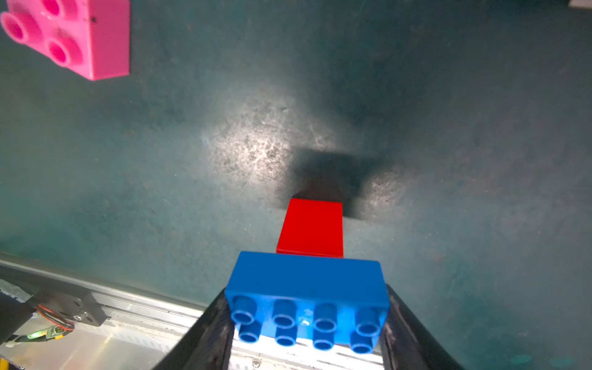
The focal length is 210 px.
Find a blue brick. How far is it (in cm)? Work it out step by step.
Position in the image: (284, 290)
Edges: (226, 296), (388, 308)
Apparent span = √((388 − 226)² + (308 − 296)²) = 162 px
Actual span ≈ 5.6 cm
Depth = focal length × actual span / apparent span = 210 × 5.6 / 162 = 7.3 cm
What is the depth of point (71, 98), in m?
0.121
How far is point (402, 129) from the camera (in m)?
0.100
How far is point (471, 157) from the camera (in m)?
0.102
